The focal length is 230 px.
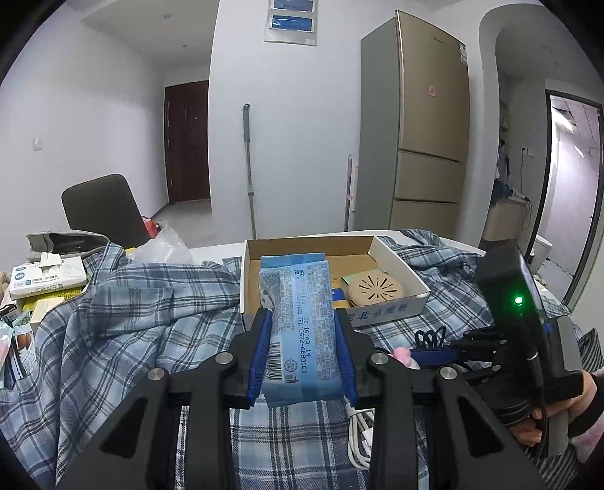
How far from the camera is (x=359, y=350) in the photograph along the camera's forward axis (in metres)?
0.08

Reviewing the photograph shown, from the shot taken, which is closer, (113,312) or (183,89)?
(113,312)

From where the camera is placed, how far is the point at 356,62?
3.608 feet

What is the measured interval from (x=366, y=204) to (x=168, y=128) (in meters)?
3.68

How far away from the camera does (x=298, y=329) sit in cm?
11.1

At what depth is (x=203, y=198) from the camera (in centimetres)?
377.0

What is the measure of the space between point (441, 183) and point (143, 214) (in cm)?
333.2

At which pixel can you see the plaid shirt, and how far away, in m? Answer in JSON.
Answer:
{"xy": [151, 320], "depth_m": 0.228}

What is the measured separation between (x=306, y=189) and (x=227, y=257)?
111.0 centimetres

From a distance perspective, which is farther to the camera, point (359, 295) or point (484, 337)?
point (359, 295)

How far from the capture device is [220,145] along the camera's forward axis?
1.21 m

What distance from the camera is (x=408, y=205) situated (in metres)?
1.09

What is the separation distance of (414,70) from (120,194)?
4.607 feet

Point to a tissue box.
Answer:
(45,275)

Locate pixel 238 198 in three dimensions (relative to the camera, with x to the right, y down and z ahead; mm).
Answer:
(-394, -346, 1370)

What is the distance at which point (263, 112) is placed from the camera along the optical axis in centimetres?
117.3

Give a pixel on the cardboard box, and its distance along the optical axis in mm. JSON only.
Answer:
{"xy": [392, 305], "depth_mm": 264}

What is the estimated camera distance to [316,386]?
0.10m

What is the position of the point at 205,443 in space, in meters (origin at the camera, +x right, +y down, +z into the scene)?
(-0.024, 0.048, 0.040)

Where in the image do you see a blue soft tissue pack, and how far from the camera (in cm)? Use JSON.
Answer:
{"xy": [298, 300], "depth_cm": 11.9}

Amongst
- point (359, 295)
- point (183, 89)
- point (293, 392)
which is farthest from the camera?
point (183, 89)
